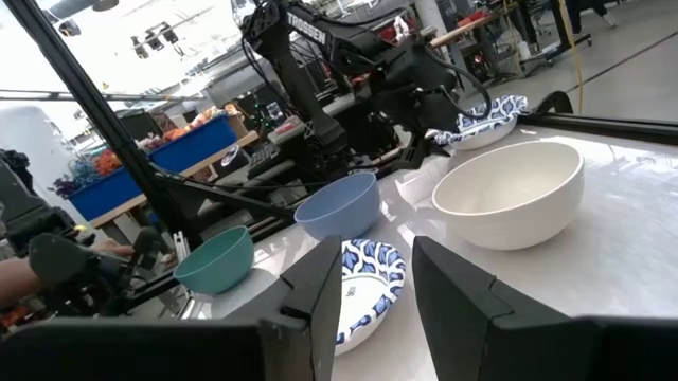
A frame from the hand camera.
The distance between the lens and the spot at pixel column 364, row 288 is 42.7 cm.
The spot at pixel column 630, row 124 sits 45.8 cm from the camera.
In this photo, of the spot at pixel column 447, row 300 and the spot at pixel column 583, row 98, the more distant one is the spot at pixel column 583, row 98.
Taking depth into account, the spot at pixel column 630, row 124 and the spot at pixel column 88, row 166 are 287.0 cm apart.
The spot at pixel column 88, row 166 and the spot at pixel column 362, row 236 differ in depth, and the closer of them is the spot at pixel column 362, row 236.
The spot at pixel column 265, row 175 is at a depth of 119.3 cm.
